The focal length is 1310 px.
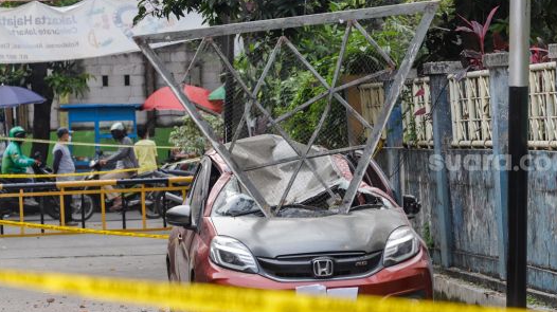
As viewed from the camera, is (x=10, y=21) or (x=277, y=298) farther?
(x=10, y=21)

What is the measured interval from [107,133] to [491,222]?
73.5 feet

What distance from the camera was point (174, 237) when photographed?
11630 mm

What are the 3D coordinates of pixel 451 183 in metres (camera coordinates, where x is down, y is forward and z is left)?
(0.26, 12.54, -1.65)

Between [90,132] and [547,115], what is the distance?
23.8 metres

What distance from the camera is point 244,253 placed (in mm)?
9705

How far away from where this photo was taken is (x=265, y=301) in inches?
234

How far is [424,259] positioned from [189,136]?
1975 cm

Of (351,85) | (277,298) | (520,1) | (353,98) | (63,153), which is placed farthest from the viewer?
(63,153)

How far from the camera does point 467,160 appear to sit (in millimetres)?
12090

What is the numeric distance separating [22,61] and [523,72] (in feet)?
54.8

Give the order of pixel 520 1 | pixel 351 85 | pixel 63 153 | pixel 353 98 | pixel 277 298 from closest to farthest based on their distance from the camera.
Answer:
pixel 277 298 → pixel 520 1 → pixel 351 85 → pixel 353 98 → pixel 63 153

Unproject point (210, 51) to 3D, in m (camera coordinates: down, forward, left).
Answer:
(-1.13, 14.06, 0.73)

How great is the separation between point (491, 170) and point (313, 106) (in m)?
3.43

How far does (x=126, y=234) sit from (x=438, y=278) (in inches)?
266

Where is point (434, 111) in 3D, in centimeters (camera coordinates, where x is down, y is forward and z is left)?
(-44, 1290, -154)

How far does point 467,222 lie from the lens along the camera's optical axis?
480 inches

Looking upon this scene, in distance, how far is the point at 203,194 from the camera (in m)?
10.9

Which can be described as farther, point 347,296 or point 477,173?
point 477,173

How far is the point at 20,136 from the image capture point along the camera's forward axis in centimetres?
2599

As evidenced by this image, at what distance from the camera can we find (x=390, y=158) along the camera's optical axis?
1454 cm

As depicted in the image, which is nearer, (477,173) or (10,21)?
(477,173)

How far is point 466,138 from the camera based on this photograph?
12318mm
